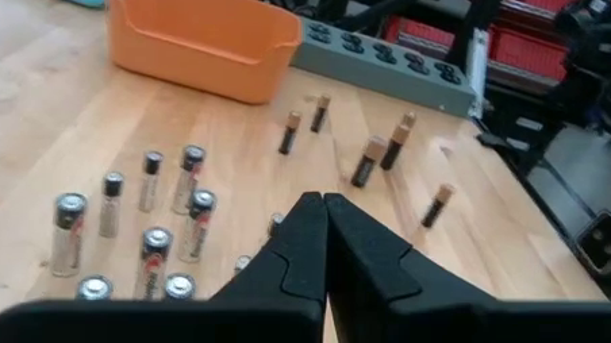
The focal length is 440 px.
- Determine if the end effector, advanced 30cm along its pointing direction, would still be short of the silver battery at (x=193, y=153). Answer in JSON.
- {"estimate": false}
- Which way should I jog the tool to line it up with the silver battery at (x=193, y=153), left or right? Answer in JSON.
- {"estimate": "left"}
